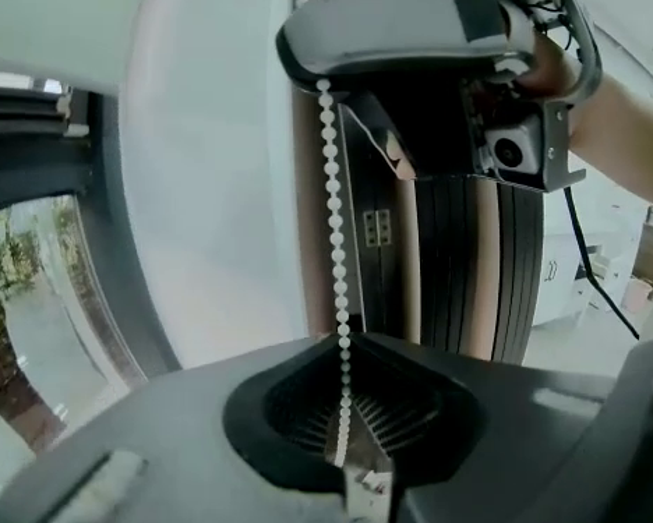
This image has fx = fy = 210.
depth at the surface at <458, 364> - 6.6 cm.
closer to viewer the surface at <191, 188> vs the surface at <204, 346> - The surface at <191, 188>.
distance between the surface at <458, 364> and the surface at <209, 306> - 32.5 cm.
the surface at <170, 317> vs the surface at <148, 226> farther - The surface at <170, 317>.
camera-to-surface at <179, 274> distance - 28.6 cm.
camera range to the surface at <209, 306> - 30.1 cm.
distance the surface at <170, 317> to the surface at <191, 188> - 21.9 cm.
